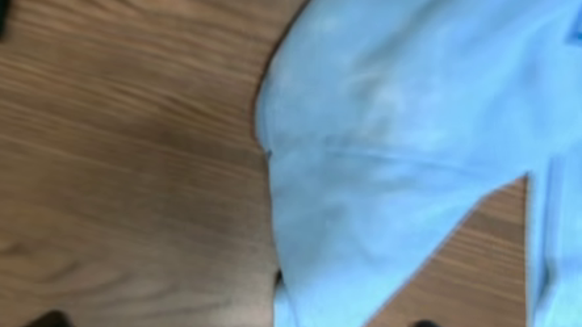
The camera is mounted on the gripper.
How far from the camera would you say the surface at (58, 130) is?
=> Its depth is about 22.6 cm.
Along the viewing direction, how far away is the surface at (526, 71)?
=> I'd say 22.6 cm.
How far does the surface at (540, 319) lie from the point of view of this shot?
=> 25.7 cm from the camera.
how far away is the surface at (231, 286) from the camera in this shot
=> 25.0 cm from the camera.
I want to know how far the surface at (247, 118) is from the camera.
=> About 22.7 cm from the camera.
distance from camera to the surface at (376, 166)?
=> Somewhere near 23.2 cm.
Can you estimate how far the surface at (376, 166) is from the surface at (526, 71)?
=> The distance is about 8.5 cm.
